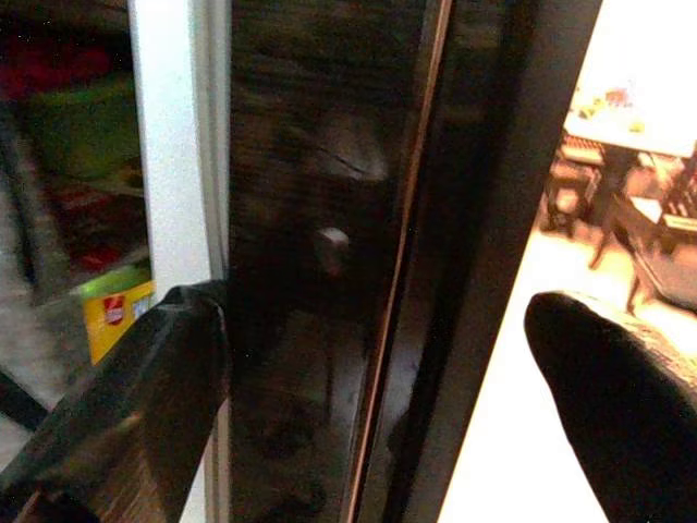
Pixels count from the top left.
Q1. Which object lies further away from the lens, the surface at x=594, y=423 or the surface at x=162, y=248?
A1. surface at x=162, y=248

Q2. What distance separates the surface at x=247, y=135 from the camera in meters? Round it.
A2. 0.07

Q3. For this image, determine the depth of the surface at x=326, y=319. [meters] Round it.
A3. 0.08

